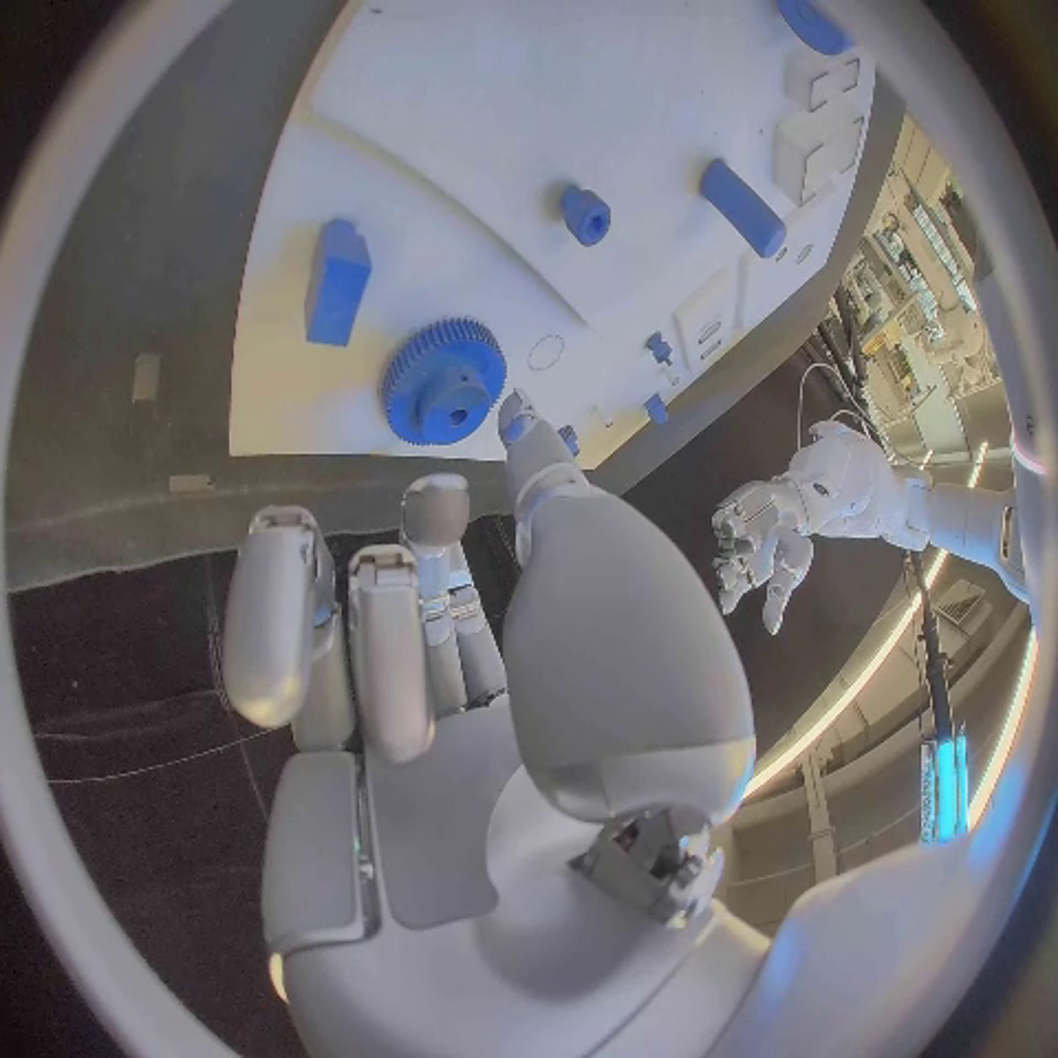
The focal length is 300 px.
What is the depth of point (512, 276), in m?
0.105
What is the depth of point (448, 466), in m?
0.214
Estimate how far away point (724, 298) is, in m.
0.171
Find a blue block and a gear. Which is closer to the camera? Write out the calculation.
Blue block: pixel (338, 278), depth ~ 5.3 cm
Gear: pixel (444, 382), depth ~ 11.3 cm
Depths: 5.3 < 11.3
Answer: blue block
